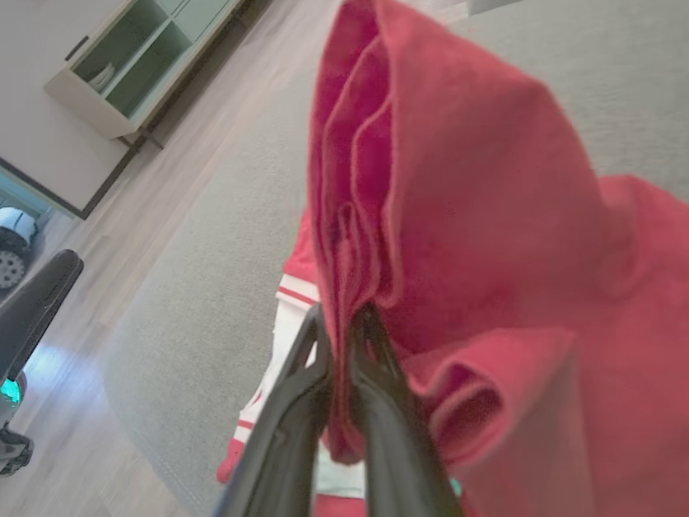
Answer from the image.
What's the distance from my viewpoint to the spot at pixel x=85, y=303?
1.65 metres.
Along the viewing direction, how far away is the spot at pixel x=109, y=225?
2.06 metres.
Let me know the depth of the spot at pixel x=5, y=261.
2.28 metres.
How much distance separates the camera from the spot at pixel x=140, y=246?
1.65 metres.
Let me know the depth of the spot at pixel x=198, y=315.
0.39 metres.
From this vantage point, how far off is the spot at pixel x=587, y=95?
0.25 metres.
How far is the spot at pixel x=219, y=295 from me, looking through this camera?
0.38 metres.
